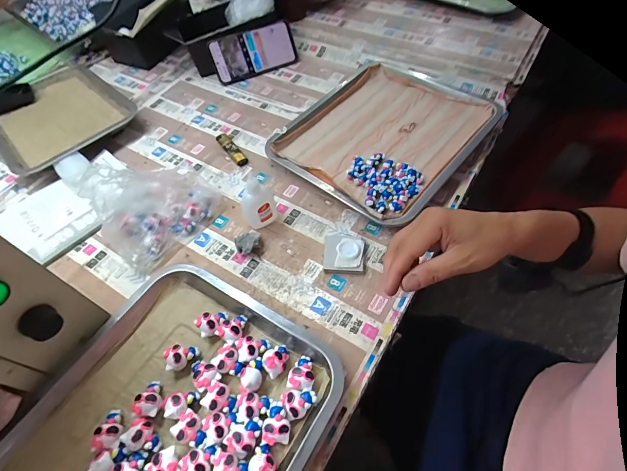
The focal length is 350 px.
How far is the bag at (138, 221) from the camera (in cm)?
46.1
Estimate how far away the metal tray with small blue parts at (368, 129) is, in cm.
57.0
